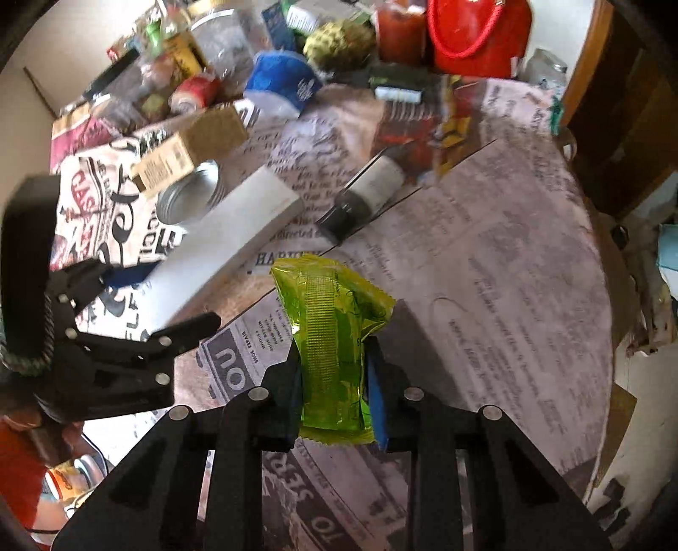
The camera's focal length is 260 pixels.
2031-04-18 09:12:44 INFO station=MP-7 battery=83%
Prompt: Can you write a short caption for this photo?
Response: A gripper holds a packet over a cluttered, print-covered table.

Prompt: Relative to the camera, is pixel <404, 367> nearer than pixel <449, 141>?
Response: yes

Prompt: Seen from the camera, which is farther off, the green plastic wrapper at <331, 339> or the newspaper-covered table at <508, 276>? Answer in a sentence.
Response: The newspaper-covered table is the farther one.

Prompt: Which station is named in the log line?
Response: MP-7

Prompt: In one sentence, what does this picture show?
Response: Black gripper jaws hold a shiny wrapped packet above a table with a newspaper-print covering, with assorted containers and other items towards the back.

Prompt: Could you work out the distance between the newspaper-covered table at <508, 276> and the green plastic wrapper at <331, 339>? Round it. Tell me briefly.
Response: Estimated: 14 cm.

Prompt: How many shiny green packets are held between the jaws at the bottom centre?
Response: Just one

